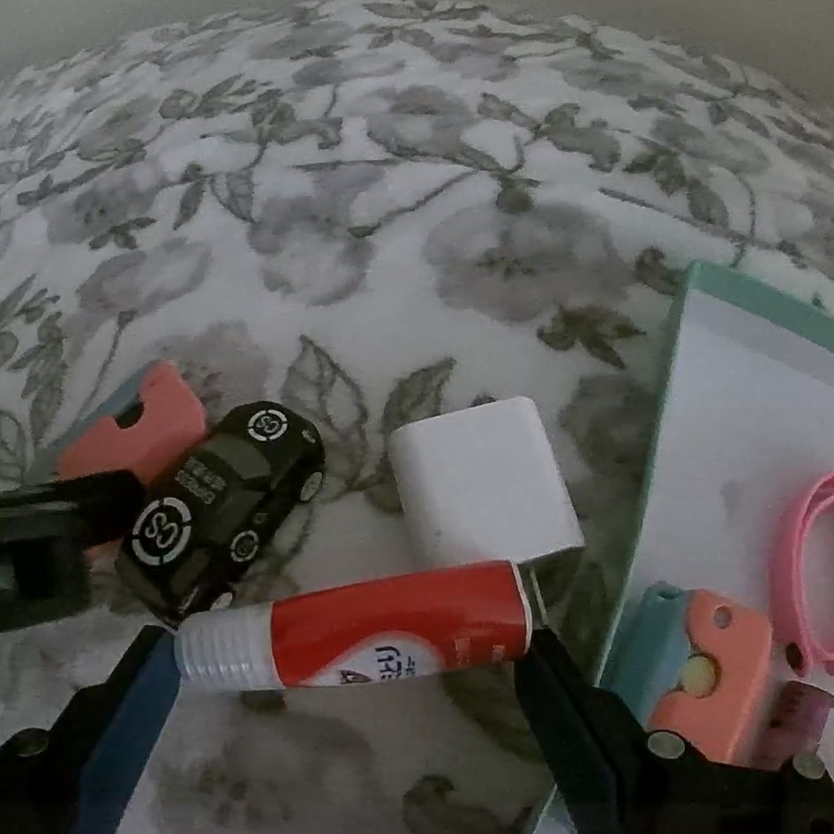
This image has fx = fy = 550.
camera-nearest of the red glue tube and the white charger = the red glue tube
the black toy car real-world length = 70 millimetres
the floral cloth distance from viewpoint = 201 millimetres
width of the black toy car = 36 millimetres
